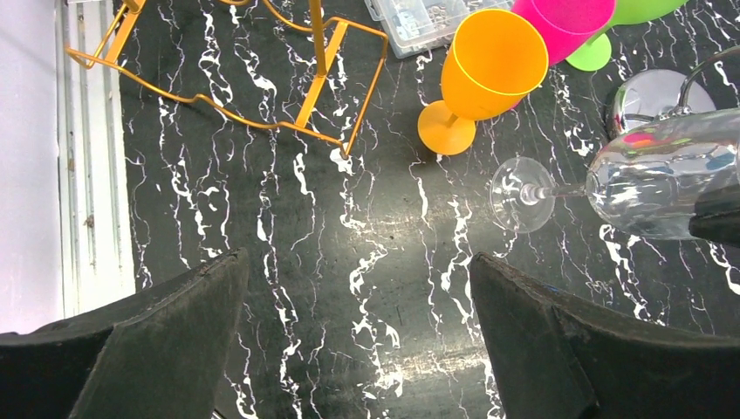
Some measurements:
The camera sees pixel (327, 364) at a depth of 423 millimeters.
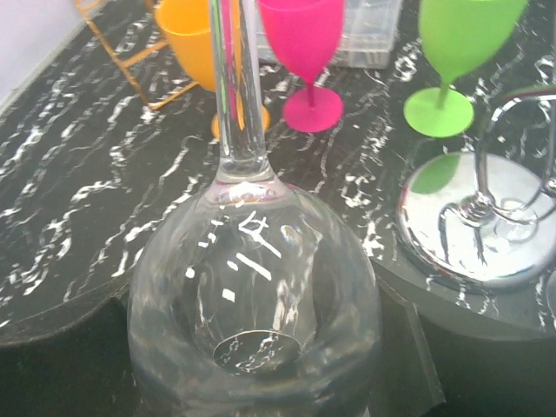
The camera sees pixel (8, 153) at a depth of 539 millimeters.
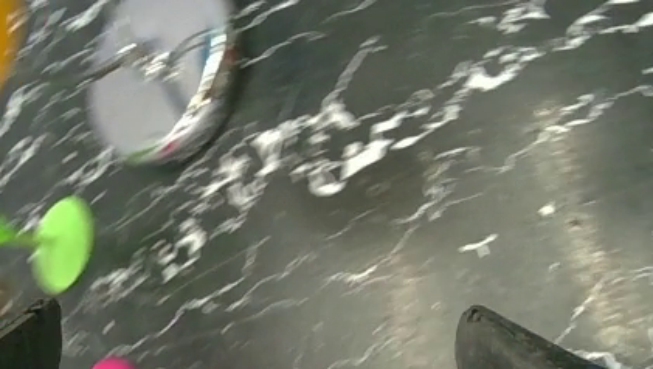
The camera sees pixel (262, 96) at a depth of 428 millimeters.
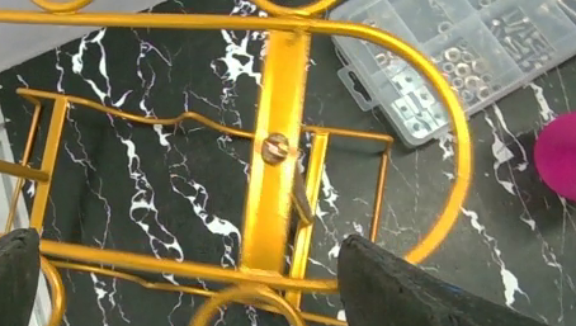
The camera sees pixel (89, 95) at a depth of 525 millimeters.
